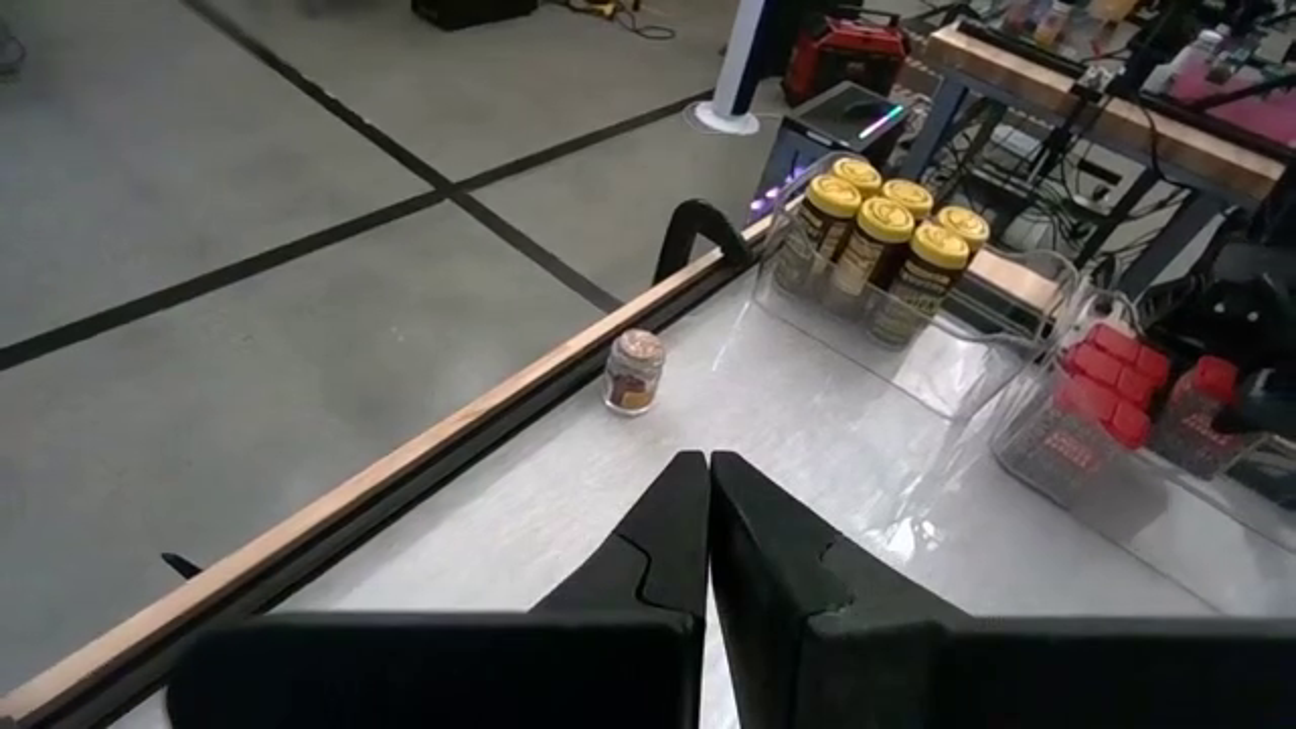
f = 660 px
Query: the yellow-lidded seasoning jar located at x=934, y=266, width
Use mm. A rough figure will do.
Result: Roughly 47 millimetres.
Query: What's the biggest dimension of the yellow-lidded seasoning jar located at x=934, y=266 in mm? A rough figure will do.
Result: Roughly 113 millimetres.
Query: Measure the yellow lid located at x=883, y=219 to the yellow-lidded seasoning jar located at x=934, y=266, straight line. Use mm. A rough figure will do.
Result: Roughly 59 millimetres.
